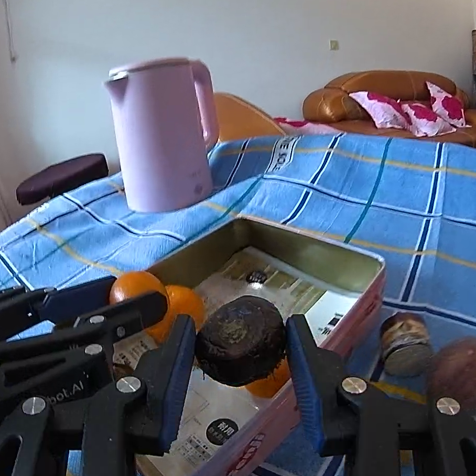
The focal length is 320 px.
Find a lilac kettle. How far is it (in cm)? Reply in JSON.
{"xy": [162, 102], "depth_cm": 38.8}
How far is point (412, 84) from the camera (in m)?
2.41
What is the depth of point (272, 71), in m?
2.27
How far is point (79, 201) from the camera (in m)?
0.48
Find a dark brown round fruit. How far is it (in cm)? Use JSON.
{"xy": [240, 343], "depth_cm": 10.8}
